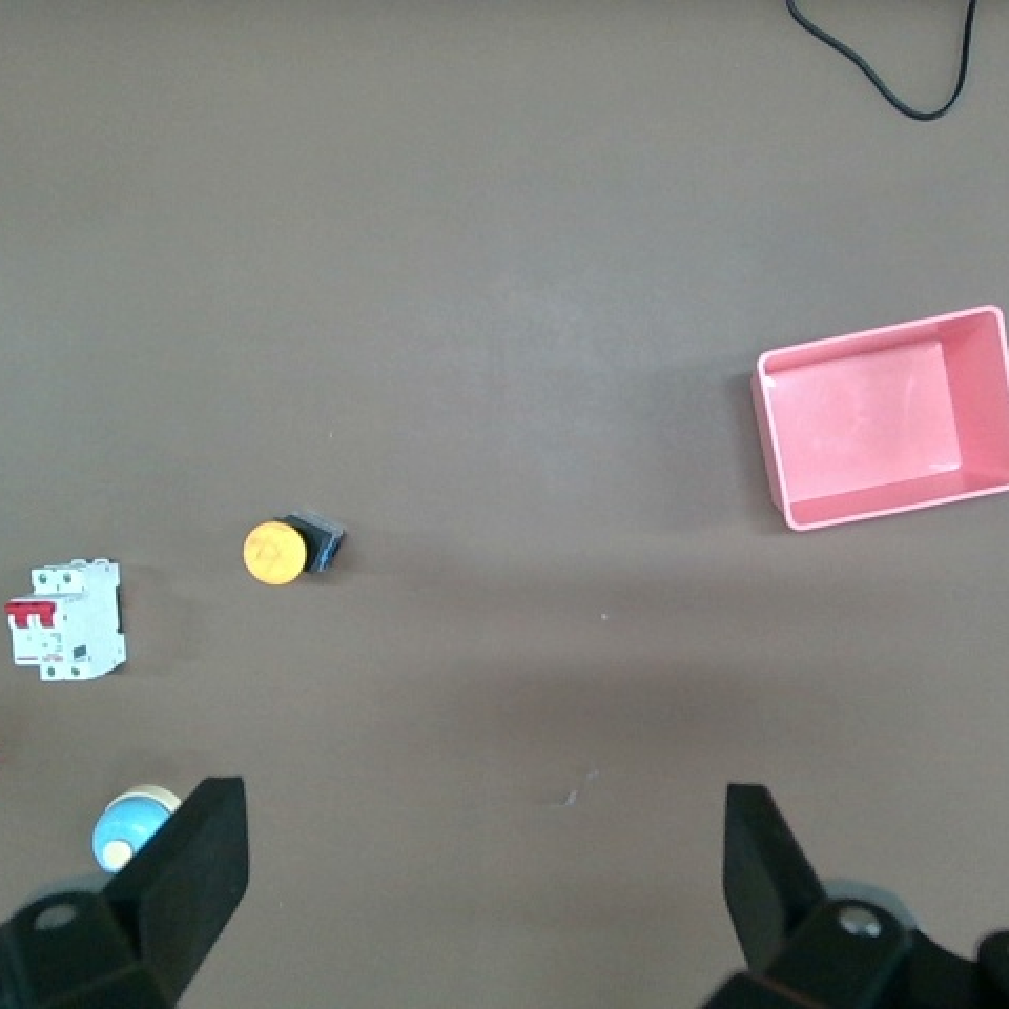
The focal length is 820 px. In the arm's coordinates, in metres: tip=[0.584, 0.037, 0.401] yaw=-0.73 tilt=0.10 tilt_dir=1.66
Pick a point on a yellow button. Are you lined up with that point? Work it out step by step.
Yellow button: pixel (274, 553)
Spot straight below the gripper: (571, 566)
Offset right in the image ≈ -0.178 m
Offset up in the image ≈ 0.019 m
Image right, in the arm's axes = (cos(yaw), sin(yaw)) = (cos(-0.73), sin(-0.73)) = (0.745, -0.667)
Image up, in the arm's axes = (-sin(yaw), cos(yaw)) = (0.667, 0.745)
Move = offset right · image right + offset up · image up = -0.178 · (0.745, -0.667) + 0.019 · (0.667, 0.745) = (-0.120, 0.133) m
Goal = tip + move = (0.584, 0.037) + (-0.120, 0.133) = (0.464, 0.170) m
Length of the move = √((-0.120)² + 0.133²) = 0.179 m
Lined up (within 0.02 m)? 0.179 ≥ 0.02, so no
